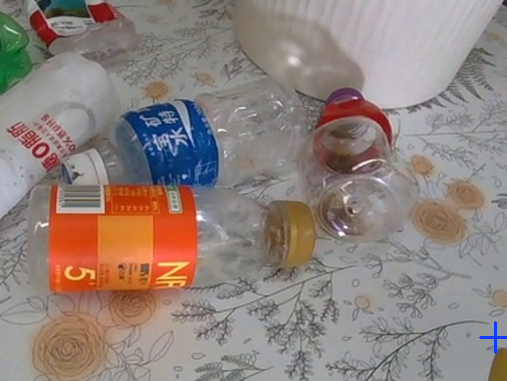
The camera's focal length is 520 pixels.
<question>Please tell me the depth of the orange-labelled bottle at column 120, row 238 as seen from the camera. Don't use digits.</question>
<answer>twenty-six centimetres</answer>
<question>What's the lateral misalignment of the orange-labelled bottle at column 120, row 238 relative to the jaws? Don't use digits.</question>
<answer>five centimetres to the left</answer>
